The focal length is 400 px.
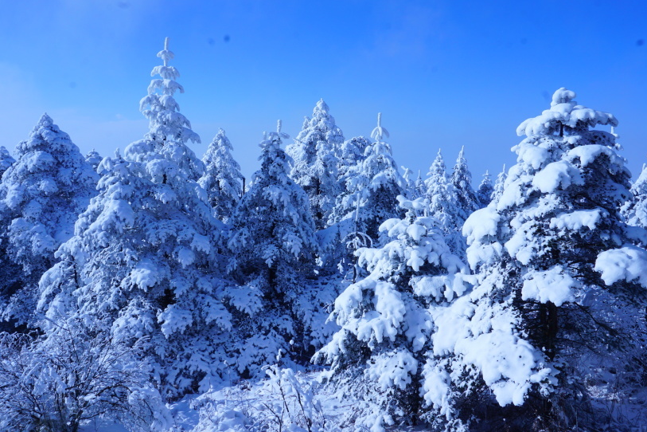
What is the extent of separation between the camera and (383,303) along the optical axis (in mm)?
9892

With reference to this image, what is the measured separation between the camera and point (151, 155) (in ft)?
49.1

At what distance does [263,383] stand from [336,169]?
45.4ft

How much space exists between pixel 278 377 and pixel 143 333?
6.64m

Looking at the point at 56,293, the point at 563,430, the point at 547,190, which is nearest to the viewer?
the point at 547,190

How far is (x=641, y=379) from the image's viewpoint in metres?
10.8

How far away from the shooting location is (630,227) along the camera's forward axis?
7.92 metres

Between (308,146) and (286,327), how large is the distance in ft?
40.1

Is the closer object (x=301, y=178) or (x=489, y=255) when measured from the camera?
(x=489, y=255)

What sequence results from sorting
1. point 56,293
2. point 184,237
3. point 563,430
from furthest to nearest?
point 56,293 > point 184,237 > point 563,430

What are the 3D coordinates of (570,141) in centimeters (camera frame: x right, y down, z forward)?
(499, -152, 801)

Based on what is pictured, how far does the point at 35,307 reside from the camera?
19.1m

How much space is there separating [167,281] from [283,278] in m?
4.82

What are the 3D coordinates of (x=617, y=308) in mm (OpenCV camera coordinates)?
(7902, 2474, 10925)

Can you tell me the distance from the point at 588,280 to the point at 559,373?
1957 mm

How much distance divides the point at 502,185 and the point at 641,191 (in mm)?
18255

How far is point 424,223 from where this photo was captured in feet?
34.7

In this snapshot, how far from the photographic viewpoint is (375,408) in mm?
9819

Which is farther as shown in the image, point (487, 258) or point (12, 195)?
point (12, 195)

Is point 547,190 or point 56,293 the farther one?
point 56,293

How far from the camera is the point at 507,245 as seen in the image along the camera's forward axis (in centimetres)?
813

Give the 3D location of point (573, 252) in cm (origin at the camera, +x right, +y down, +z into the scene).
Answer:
(520, 74, 837)

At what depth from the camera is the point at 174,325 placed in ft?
45.8
